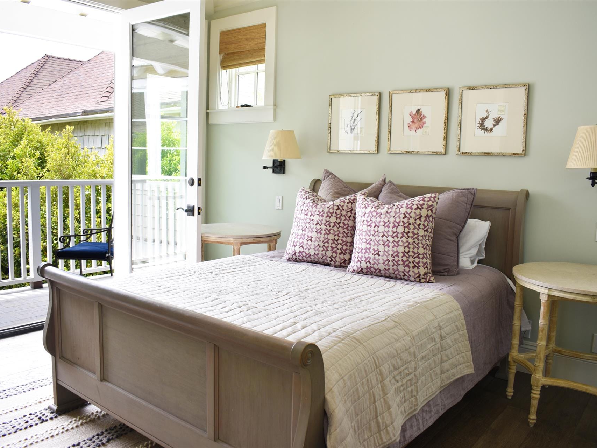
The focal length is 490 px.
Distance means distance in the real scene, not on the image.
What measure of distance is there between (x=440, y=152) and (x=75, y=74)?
7.60 m

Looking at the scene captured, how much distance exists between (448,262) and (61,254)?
3.14 metres

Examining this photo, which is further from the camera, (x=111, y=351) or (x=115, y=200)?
(x=115, y=200)

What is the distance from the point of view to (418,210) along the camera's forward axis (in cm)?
244

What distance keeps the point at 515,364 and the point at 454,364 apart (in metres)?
0.64

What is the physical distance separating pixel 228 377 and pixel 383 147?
213 cm

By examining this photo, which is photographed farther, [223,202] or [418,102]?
[223,202]

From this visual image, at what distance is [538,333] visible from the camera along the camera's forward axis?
2373mm

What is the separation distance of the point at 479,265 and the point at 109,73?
7.14 m

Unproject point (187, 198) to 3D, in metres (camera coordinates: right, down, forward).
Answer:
(-0.74, -0.17, 3.28)

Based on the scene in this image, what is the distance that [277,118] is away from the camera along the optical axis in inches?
149

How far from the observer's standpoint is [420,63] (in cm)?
307

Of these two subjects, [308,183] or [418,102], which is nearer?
[418,102]

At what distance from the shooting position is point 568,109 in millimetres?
2610

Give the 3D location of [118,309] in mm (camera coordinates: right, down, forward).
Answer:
(-698, 332, 1895)

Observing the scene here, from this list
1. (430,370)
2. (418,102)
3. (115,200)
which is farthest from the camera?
(115,200)

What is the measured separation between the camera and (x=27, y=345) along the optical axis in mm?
3096

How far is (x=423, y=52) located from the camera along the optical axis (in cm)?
305

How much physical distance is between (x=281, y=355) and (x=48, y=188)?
4102 millimetres

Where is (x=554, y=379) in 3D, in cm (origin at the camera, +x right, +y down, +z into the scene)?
(118, 72, 230)

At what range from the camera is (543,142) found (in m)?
2.70

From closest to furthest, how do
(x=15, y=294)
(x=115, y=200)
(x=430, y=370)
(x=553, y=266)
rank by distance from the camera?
1. (x=430, y=370)
2. (x=553, y=266)
3. (x=115, y=200)
4. (x=15, y=294)

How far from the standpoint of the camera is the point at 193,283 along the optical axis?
2257 millimetres
